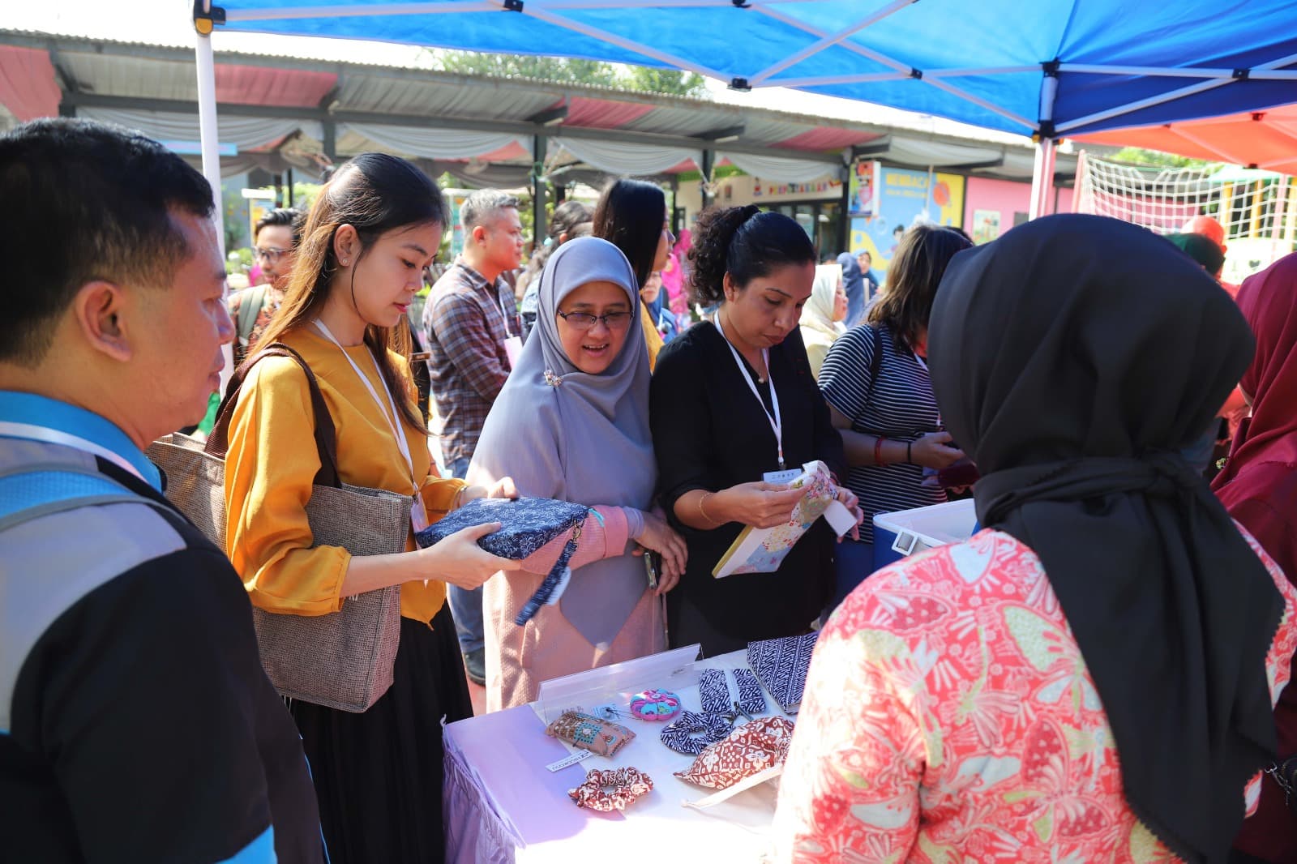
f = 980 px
Under 0.78 m from the camera, the white lanyard at <374, 393>? No.
Estimate the true distance between the blue batik pouch at <518, 536> and the tote bag at <332, 519>. In m, please. Just the number. 0.3
Camera-to-tote bag at <332, 519> range, in m? Just the number. 1.5
camera to the blue batik pouch at <518, 536> distance pls
In m, please. Just the number. 1.5
Which is the more faraway one, the surface at <177, 373> or the surface at <767, 250>? surface at <767, 250>
closer to camera: the surface at <87, 509> or the surface at <1213, 549>? surface at <87, 509>
how far between the white lanyard at <374, 393> and the surface at <87, 509>
In m, please. Just the number. 0.8
Can you measure the surface at <177, 373> to the surface at <1213, 549>, in m? Just the number. 1.0
